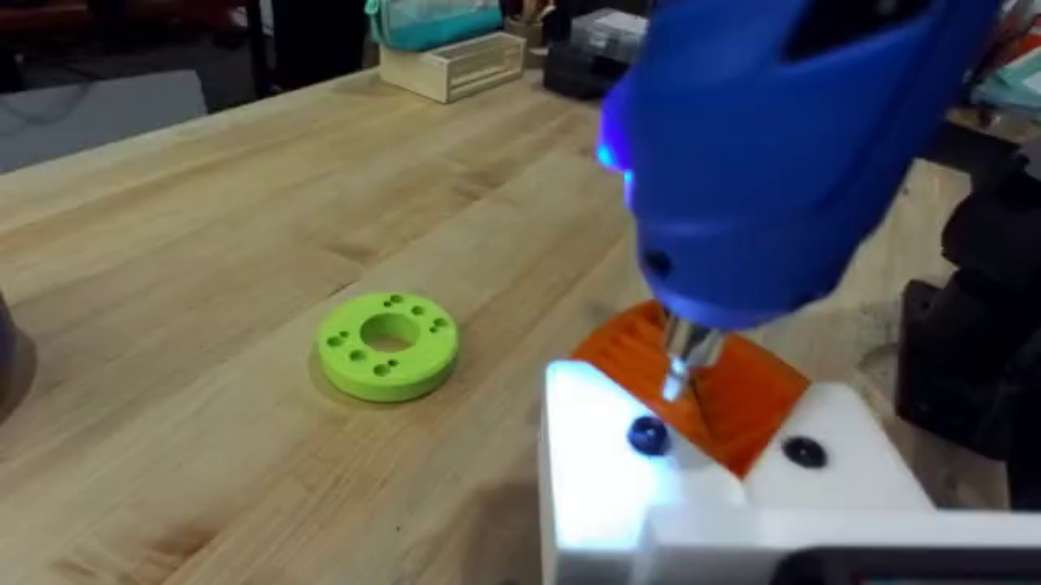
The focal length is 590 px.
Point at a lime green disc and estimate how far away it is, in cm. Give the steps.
Pixel: (387, 333)
Edges: (317, 346), (457, 346)
Size in pixels = 457 − 317 = 140 px
Real size ≈ 8.6 cm
Distance = focal length × real size ÷ size in pixels = 590 × 8.6 ÷ 140 = 36.2 cm
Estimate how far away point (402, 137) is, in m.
0.665
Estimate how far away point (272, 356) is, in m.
0.378
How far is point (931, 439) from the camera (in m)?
0.399
